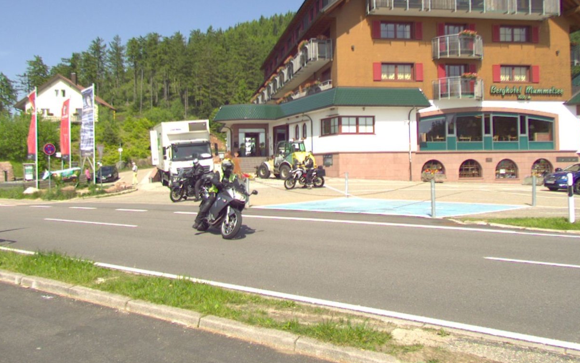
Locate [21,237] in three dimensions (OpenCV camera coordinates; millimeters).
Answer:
(-5724, 1157, 9936)

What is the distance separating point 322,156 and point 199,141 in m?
10.7

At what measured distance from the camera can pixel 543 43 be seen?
36.3 meters

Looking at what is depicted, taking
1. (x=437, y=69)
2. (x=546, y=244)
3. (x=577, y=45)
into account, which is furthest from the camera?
(x=577, y=45)

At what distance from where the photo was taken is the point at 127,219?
45.7 ft

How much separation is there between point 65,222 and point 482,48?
3147 centimetres

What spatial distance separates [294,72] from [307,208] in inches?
927

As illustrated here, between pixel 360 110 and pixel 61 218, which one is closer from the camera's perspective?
pixel 61 218

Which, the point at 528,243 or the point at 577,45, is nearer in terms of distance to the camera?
the point at 528,243

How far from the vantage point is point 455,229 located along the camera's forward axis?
10917 millimetres

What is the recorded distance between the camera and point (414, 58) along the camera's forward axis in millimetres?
34181

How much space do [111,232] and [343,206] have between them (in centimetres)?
888

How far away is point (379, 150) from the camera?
3247 cm

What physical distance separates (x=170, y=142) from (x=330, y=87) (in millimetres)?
13210

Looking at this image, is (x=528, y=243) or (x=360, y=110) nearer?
(x=528, y=243)

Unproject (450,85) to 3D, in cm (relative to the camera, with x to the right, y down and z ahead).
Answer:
(1114, -647, 3356)

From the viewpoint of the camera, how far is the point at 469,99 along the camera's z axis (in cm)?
3499

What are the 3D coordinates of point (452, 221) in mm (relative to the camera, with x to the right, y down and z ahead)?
(4160, 975, 12576)

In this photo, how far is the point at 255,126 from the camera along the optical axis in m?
42.5

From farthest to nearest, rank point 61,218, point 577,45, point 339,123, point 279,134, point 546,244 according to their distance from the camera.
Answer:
1. point 279,134
2. point 577,45
3. point 339,123
4. point 61,218
5. point 546,244

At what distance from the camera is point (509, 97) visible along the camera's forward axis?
35709 mm

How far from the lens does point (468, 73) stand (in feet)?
115

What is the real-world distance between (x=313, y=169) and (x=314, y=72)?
52.5 feet
